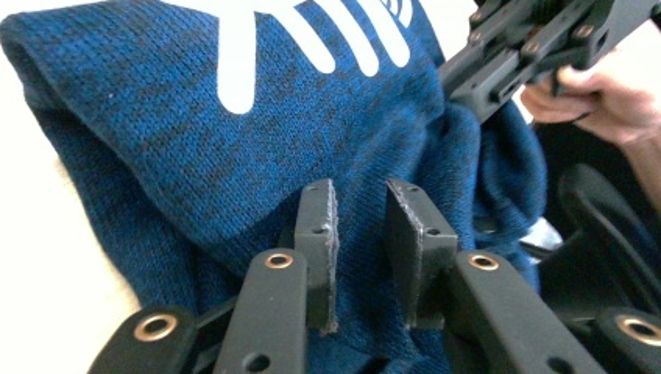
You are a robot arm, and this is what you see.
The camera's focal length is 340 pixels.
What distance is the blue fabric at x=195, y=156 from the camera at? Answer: ~10.4 centimeters
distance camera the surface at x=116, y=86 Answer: ~9.3 centimeters
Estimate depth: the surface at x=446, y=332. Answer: ~7.7 centimeters
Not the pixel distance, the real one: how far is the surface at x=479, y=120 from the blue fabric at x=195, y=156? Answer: ~14.1 centimeters
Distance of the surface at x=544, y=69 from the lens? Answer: ~17.2 centimeters
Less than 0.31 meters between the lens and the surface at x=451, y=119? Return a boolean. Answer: true
